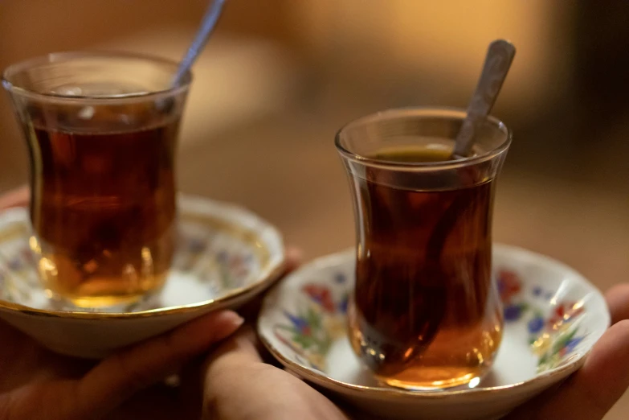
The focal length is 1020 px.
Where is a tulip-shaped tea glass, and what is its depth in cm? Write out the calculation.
Pixel: (422, 246)
Edge pixels: (418, 109), (430, 386)
Span in pixels = √((430 − 418)² + (386 − 109)²) = 277 px
Real span ≈ 9.1 cm
Distance from the camera = focal length × real span ÷ span in pixels = 1020 × 9.1 ÷ 277 = 33.5 cm
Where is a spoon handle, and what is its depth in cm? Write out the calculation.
Pixel: (484, 93)
Edge pixels: (457, 157), (507, 41)
Span in pixels = √((507 − 457)² + (157 − 41)²) = 126 px
Real span ≈ 4.2 cm
Distance from the camera = focal length × real span ÷ span in pixels = 1020 × 4.2 ÷ 126 = 34.0 cm
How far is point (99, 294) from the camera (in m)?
0.38
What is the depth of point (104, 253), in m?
0.38
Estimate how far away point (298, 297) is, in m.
0.39
